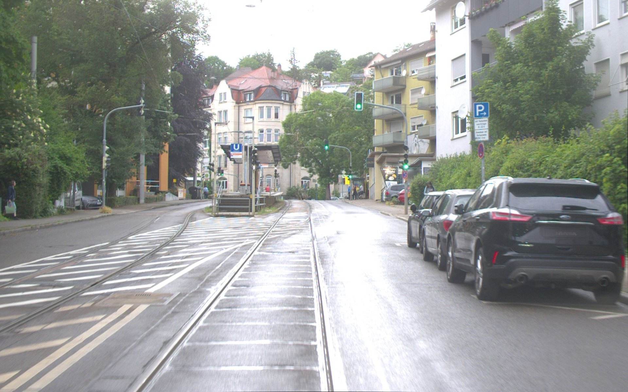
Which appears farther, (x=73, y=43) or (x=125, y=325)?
(x=73, y=43)

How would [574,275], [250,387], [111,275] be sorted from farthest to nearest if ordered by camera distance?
[111,275] > [574,275] > [250,387]

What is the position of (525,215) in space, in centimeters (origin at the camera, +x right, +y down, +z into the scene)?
(277, 31, 1450)

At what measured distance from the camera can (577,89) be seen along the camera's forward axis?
42736 mm

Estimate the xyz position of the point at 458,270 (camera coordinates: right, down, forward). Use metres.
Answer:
(2.38, 1.27, 18.21)

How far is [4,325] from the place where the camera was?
12495 mm

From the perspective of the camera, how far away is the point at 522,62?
43.3 m

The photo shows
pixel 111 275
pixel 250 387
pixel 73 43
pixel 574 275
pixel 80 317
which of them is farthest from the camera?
pixel 73 43

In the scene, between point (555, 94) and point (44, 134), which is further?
point (44, 134)

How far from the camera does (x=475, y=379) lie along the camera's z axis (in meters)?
9.04

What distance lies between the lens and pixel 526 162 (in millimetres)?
33584

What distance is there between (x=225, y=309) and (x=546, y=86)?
96.2ft

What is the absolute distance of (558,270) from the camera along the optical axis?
14301mm

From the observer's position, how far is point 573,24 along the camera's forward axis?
1821 inches

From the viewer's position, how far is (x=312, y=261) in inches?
870

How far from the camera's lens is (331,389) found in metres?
8.45

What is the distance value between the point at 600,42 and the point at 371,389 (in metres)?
37.1

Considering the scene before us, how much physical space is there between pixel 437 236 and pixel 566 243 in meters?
8.58

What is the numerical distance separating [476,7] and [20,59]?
991 inches

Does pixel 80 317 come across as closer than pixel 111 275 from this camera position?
Yes

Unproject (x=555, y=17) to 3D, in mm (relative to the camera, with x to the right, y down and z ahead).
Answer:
(9131, -6509, 42026)

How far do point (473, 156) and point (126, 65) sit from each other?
3275 centimetres

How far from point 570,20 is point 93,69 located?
1572 inches
